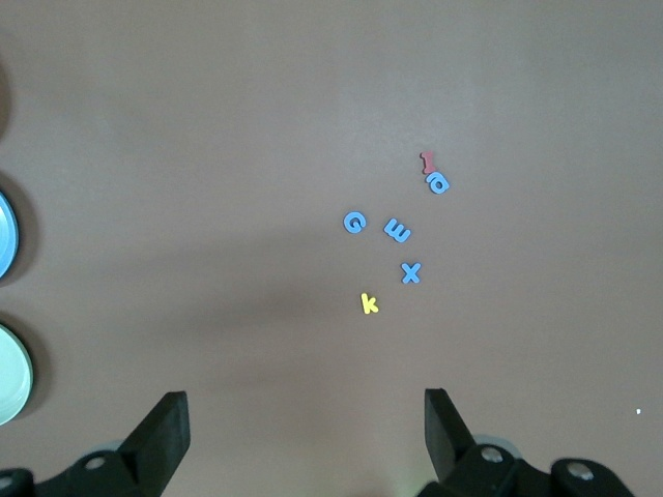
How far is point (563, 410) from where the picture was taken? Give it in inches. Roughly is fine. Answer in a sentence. Point (563, 410) is at a depth of 26 in.
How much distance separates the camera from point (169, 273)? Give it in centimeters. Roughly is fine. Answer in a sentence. From where the picture was taken, point (169, 273) is about 63 cm away.
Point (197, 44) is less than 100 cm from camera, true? Yes.
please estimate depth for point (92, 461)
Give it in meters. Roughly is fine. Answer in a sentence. Looking through the camera, point (92, 461) is about 0.10 m away.
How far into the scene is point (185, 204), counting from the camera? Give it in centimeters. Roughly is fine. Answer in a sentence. In this image, the depth of point (185, 204) is roughly 61 cm.
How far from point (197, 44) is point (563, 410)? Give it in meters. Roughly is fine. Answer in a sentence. The distance separating point (563, 410) and point (197, 44) is roughly 0.82 m.
